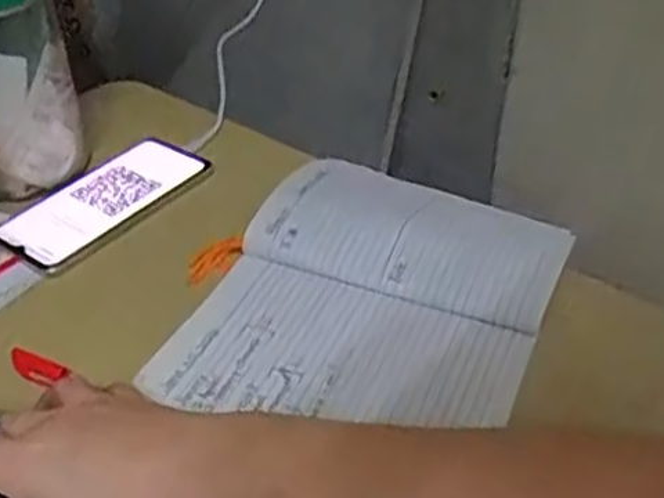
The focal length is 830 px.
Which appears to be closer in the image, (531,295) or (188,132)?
(531,295)

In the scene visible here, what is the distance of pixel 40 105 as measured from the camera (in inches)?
22.44

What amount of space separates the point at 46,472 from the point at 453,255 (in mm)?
288

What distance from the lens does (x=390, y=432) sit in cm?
36.3

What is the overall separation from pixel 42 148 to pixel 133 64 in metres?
0.842

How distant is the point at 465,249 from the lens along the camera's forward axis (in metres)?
0.538

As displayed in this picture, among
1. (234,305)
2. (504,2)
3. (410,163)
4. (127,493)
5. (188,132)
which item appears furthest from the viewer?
(410,163)

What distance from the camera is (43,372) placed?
1.553 feet

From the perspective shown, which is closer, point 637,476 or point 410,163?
point 637,476

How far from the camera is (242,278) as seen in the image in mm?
532

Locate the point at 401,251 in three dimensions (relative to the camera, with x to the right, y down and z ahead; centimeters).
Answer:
(4.4, 0.1, 52.4)

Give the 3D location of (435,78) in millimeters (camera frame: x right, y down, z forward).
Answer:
(136, -226, 1099)

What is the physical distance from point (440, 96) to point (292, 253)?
2.159 ft

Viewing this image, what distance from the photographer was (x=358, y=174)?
1.972ft

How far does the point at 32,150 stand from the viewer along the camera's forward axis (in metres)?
0.586

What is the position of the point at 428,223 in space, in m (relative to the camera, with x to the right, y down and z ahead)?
(0.064, -0.017, 0.551)

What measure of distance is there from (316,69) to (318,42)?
0.060 m

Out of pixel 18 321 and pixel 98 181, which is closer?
pixel 18 321

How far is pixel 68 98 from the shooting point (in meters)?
0.593

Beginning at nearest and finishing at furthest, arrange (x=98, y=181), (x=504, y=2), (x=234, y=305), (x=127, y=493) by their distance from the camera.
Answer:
(x=127, y=493) < (x=234, y=305) < (x=98, y=181) < (x=504, y=2)

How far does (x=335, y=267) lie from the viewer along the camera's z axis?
0.523 meters

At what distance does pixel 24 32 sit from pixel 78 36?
102.4 centimetres

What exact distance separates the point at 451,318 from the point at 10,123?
32.8 centimetres
